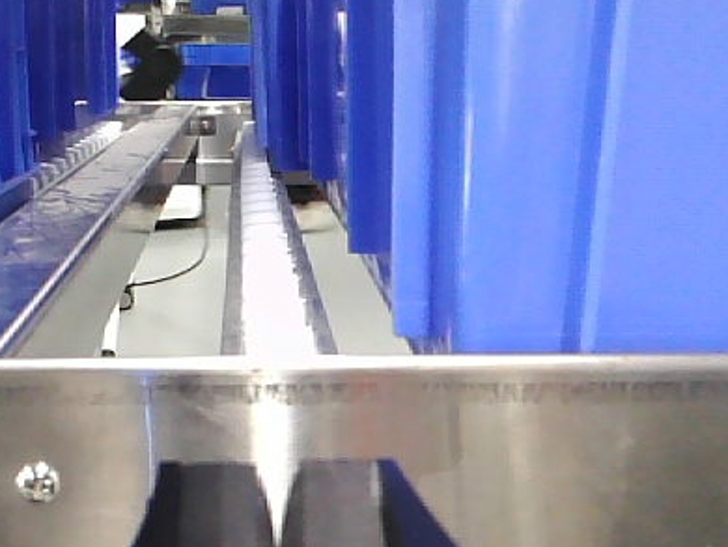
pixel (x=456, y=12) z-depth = 8.2 inches
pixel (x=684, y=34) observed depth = 8.2 inches
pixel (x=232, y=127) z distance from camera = 40.5 inches
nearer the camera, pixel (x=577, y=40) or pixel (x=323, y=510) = Pixel (x=323, y=510)
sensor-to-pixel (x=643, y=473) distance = 9.0 inches
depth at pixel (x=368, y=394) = 8.9 inches
